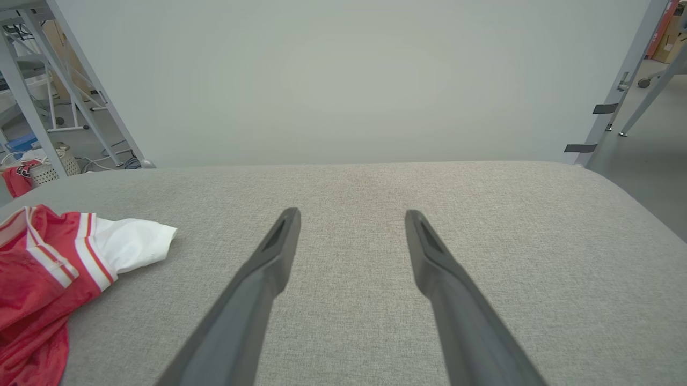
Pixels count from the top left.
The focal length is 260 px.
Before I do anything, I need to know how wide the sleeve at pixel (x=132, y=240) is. 7.1cm
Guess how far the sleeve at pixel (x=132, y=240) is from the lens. 28.1cm from the camera.
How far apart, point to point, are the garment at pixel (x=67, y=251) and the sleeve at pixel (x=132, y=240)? Straight line: 5.5cm.
